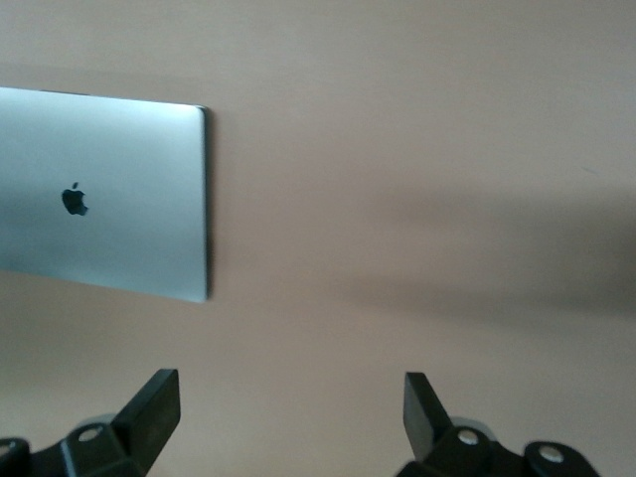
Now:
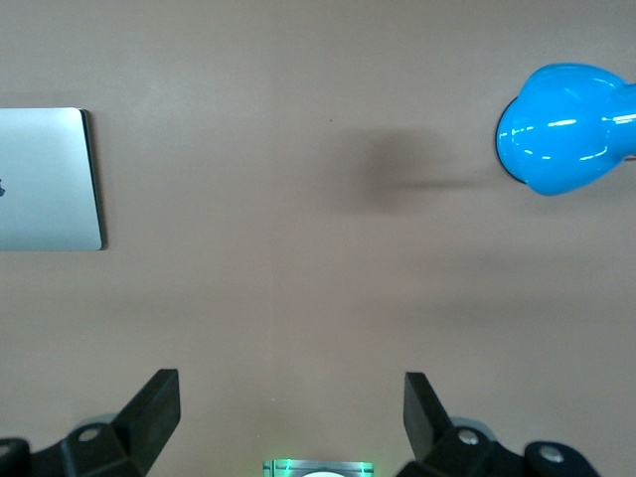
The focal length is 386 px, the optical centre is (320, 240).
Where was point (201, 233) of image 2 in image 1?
[346, 300]
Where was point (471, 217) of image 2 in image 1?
out of view
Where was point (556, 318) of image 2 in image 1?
out of view
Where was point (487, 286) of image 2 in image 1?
out of view
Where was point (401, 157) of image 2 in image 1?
out of view
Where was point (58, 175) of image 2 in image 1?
[158, 195]
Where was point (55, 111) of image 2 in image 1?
[167, 108]
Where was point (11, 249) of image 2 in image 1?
[89, 281]
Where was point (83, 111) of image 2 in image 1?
[206, 110]
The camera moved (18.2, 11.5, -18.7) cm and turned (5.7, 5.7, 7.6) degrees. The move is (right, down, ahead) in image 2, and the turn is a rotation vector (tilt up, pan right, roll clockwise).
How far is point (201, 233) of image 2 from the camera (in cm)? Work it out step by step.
In image 1: (346, 300)
Lens distortion: small
Without the rotation = (346, 300) rotated by (-5.7, -5.7, -7.6) degrees = (318, 338)
Parallax in x = 318 - 201 = 117 px
Pixels from centre = 318 - 320 = -2 px
Depth = (focal length · move right - pixels from centre · move ahead) / parallax = (386 · 18.2 - (-2) · (-18.7)) / 117 = (7025.2 - 37.4) / 117 = 6987.8 / 117 = 59.7 cm
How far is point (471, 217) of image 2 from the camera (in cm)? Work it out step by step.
In image 1: out of view, so can't triangulate
Estimated depth ≈ 58.2 cm
